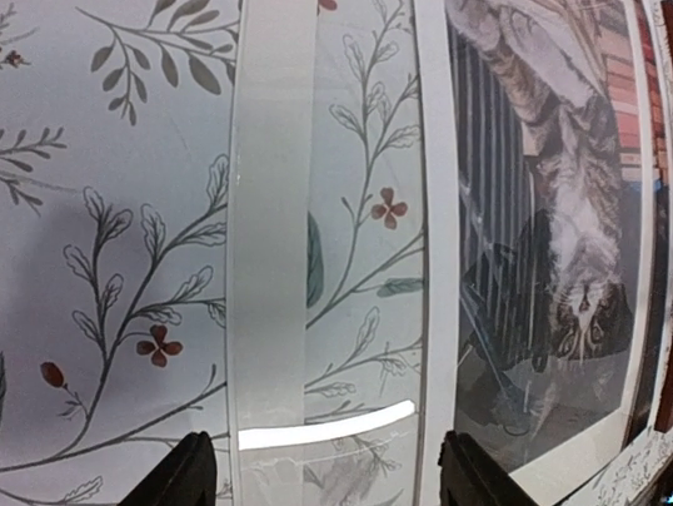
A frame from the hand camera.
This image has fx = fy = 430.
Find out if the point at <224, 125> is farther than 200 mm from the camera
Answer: no
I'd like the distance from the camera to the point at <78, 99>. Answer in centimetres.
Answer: 9.6 cm, roughly.
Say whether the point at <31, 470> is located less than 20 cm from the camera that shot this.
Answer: yes
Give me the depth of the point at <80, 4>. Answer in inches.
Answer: The depth is 3.6 in.
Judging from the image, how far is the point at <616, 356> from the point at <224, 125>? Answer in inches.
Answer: The distance is about 11.0 in.
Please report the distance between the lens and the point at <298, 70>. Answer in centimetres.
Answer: Approximately 12.6 cm.
